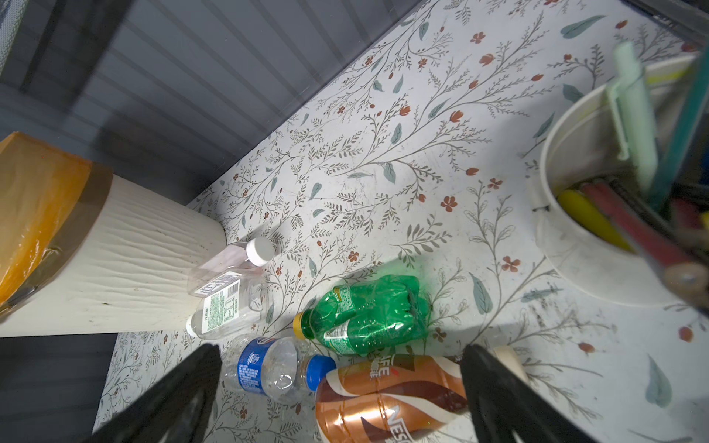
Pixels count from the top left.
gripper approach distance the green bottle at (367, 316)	10.7 centimetres
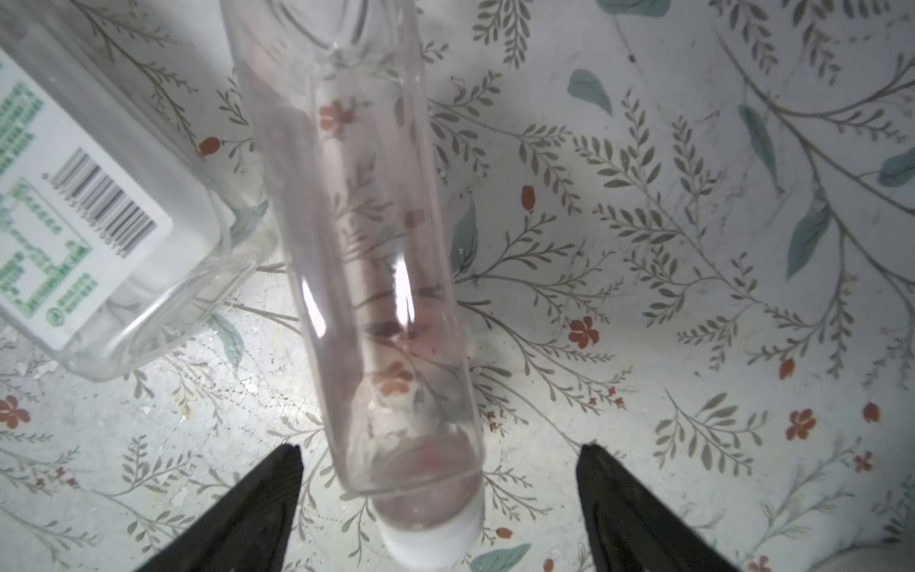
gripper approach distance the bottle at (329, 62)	8.5 centimetres
